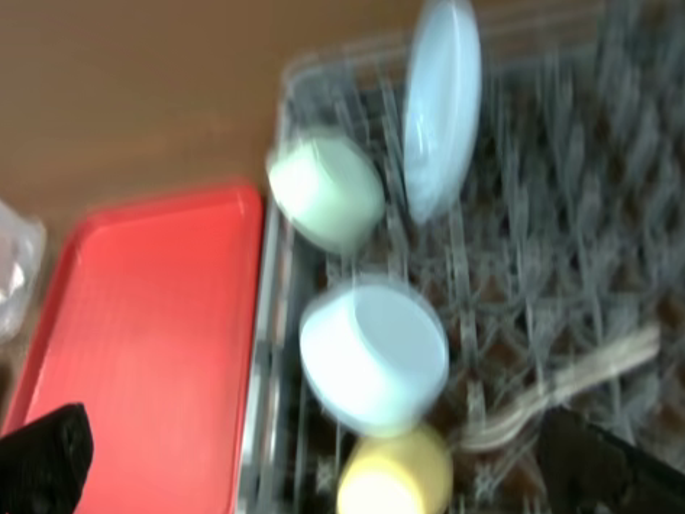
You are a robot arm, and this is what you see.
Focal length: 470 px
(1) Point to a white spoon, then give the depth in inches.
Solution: [566, 388], 15 inches
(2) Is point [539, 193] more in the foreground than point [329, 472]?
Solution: no
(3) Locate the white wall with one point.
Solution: can't see any white wall
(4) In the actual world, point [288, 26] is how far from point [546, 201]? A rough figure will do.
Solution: 15 inches
